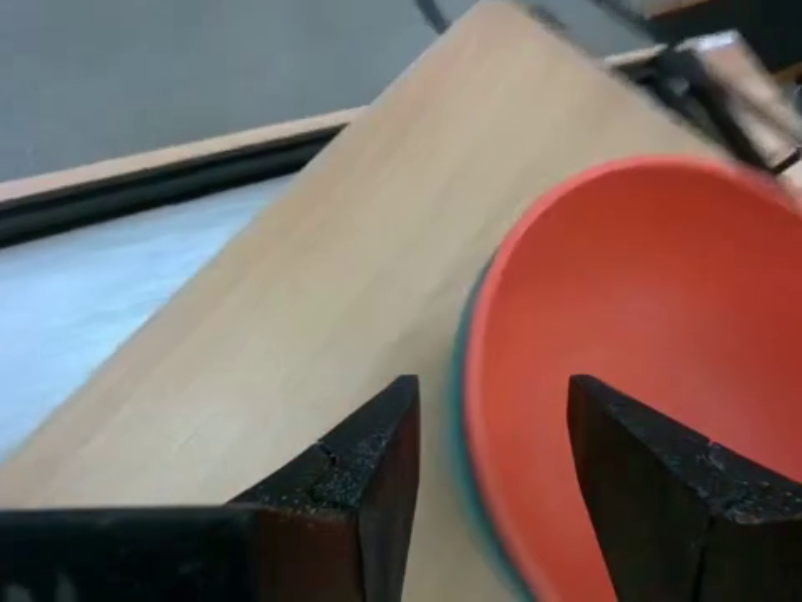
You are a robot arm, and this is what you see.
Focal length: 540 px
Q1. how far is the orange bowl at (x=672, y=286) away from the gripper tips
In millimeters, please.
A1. 158 mm.

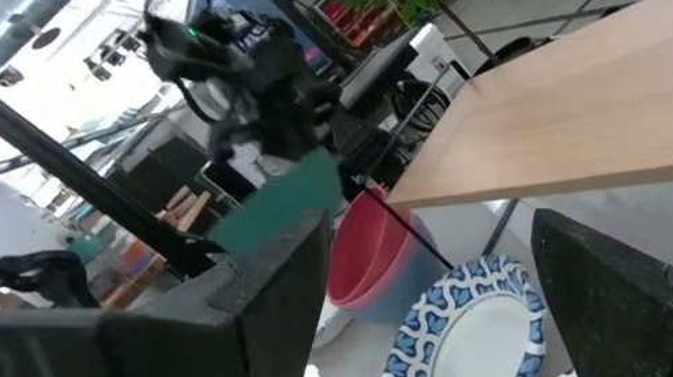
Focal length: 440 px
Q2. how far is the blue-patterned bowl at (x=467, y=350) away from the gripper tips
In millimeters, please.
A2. 375 mm.

